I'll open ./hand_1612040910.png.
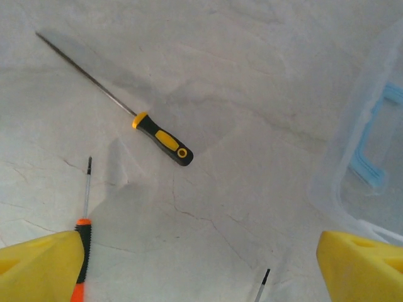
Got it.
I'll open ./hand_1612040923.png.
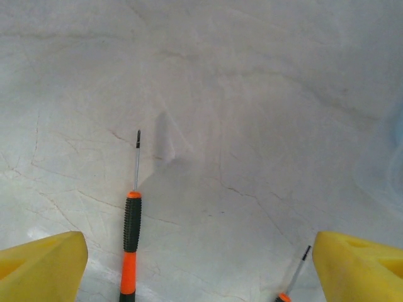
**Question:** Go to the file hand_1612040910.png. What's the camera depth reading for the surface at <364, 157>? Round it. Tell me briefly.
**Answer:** 11 inches from the camera.

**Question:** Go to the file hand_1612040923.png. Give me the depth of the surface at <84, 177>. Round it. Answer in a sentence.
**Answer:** The depth is 8 inches.

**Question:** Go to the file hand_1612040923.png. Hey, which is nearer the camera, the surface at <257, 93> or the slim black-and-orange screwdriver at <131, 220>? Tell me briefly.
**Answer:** Going with the slim black-and-orange screwdriver at <131, 220>.

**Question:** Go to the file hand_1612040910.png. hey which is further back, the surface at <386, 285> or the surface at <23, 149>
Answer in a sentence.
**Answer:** The surface at <23, 149> is farther.

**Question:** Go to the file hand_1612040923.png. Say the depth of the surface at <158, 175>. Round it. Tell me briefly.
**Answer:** 8 inches.

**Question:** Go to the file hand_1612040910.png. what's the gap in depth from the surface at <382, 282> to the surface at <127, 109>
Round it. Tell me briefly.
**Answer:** Roughly 6 inches farther from the camera.

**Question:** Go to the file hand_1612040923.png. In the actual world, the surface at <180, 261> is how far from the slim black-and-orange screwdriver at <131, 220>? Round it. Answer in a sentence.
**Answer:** That's roughly 2 inches.

